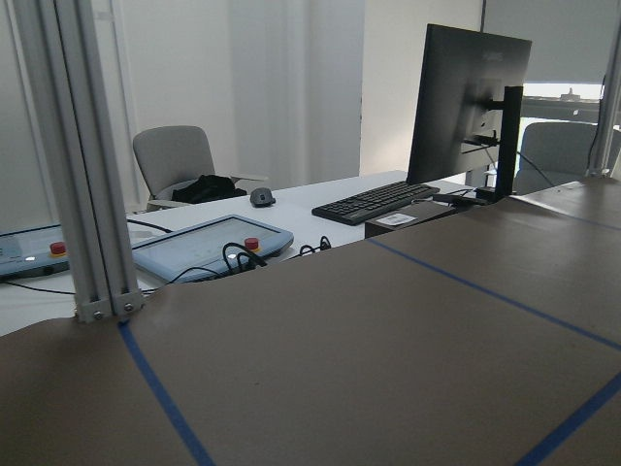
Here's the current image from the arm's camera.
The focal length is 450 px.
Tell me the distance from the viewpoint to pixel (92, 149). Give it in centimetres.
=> 43.7 cm from the camera.
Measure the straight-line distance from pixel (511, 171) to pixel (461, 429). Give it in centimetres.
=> Straight line: 82.5 cm.
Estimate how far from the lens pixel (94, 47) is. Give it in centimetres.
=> Depth: 41.6 cm.
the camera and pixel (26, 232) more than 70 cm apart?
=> Yep.
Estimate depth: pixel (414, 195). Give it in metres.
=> That's 1.264 m.
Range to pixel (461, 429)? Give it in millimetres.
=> About 352 mm.
